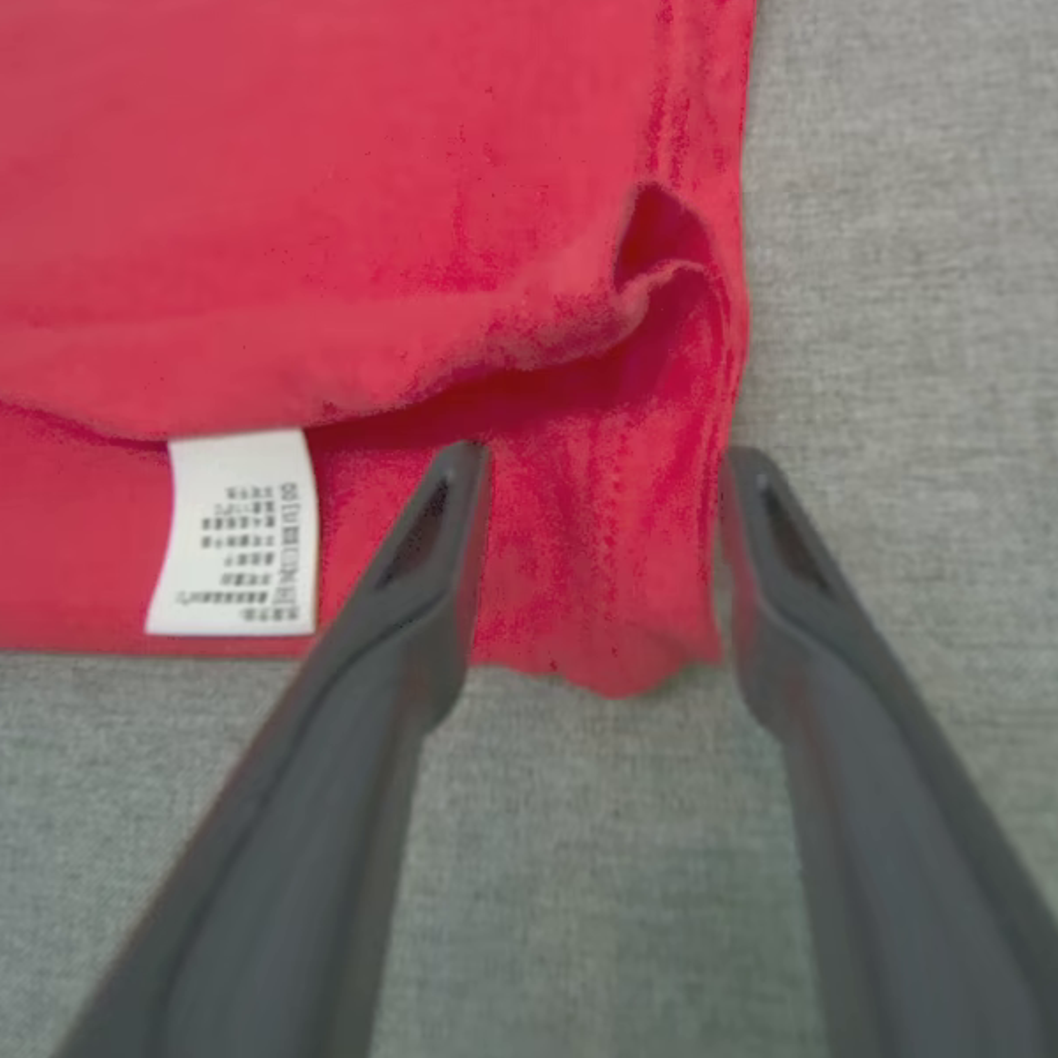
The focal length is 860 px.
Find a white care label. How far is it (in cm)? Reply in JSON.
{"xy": [245, 508], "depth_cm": 13.2}
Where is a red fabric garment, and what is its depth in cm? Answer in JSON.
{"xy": [223, 134], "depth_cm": 18.4}
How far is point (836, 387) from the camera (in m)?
0.130
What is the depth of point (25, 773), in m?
0.134
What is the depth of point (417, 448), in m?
0.137
